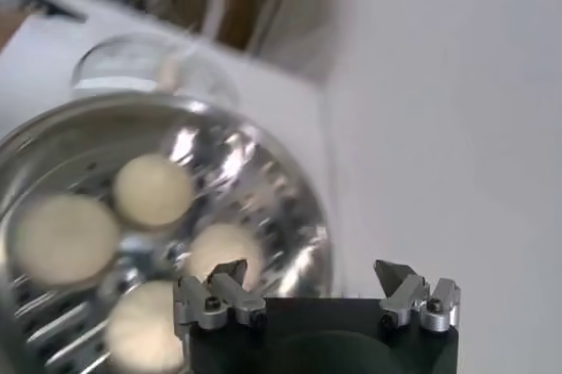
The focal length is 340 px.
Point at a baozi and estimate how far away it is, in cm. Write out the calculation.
Pixel: (152, 190)
Edge pixels: (118, 173), (186, 211)
Size in pixels = sqrt((186 - 118)^2 + (211 - 173)^2) = 78 px
Actual size: about 7.5 cm
Distance = focal length * actual size / size in pixels = 340 * 7.5 / 78 = 32.7 cm
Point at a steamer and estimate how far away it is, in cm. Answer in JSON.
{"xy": [273, 167], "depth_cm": 38.2}
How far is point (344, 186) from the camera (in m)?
0.643
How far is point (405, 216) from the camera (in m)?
0.481
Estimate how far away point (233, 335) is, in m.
0.138
